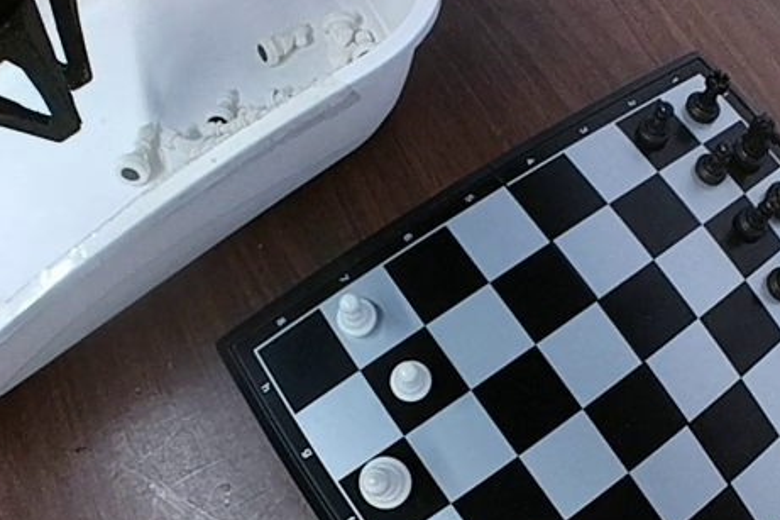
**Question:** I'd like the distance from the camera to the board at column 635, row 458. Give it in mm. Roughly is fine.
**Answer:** I'd say 219 mm.

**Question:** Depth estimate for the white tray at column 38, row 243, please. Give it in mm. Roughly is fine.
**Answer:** I'd estimate 248 mm.

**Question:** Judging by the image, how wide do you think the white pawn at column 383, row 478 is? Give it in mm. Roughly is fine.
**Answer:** Best guess: 19 mm.

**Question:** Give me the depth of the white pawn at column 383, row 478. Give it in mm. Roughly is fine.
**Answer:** 210 mm or so.

